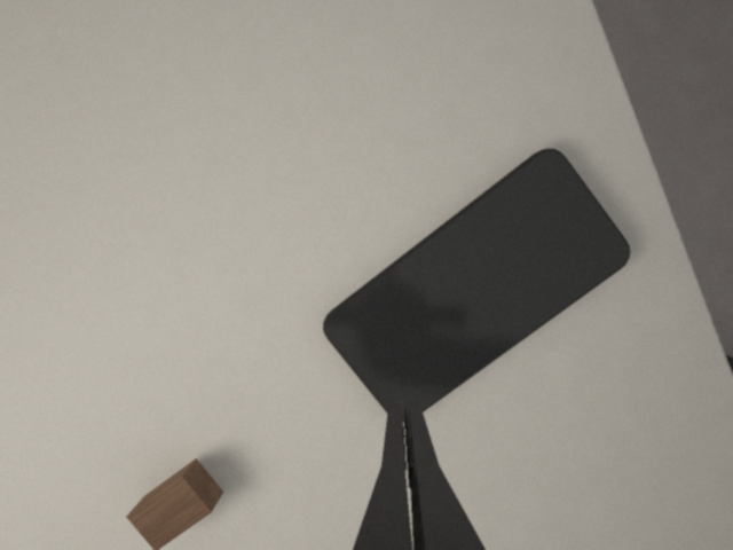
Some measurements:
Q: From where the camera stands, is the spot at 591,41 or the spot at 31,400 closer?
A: The spot at 591,41
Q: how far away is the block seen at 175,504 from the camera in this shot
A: 254 mm
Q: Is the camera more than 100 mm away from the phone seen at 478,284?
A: Yes
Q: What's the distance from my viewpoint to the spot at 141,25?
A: 243 mm
